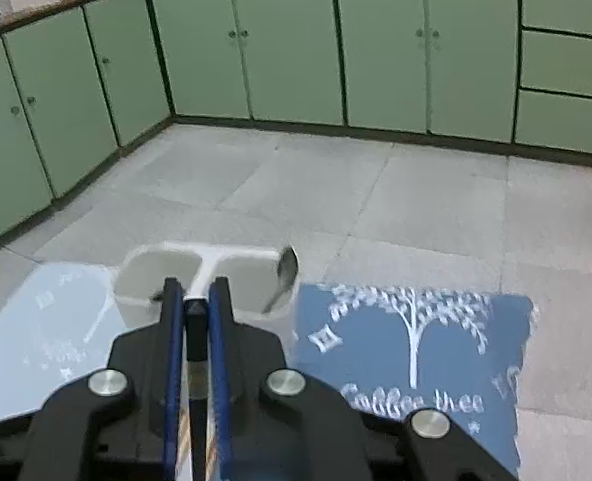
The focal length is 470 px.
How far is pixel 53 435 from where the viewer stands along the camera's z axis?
0.06 meters

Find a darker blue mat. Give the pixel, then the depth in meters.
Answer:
(422,367), 0.430 meters

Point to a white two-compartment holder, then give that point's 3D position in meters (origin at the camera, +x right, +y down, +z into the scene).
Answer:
(148, 283), at (-0.127, 0.039, 0.393)

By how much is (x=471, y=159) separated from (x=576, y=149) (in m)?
0.47

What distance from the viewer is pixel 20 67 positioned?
138.4 centimetres

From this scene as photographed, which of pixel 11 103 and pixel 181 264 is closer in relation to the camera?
pixel 181 264

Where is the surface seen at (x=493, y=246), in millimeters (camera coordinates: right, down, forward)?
(610, 35, 1347)

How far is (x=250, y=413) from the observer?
0.08 meters

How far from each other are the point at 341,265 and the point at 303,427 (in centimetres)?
129.0

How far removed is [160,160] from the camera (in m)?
2.01

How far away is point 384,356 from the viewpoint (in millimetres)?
445

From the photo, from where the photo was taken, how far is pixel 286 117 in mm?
2099

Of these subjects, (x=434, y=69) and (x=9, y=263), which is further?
(x=434, y=69)

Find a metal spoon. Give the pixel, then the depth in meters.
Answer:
(285, 275), 0.373 meters

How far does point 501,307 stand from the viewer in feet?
1.61

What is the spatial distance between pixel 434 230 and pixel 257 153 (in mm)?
887

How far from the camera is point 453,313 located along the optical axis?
48.0 cm

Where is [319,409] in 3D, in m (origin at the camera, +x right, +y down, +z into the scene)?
(0.005, 0.028, 0.075)

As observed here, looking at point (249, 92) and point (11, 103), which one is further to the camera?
point (249, 92)

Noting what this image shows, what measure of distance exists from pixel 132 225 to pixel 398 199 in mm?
946
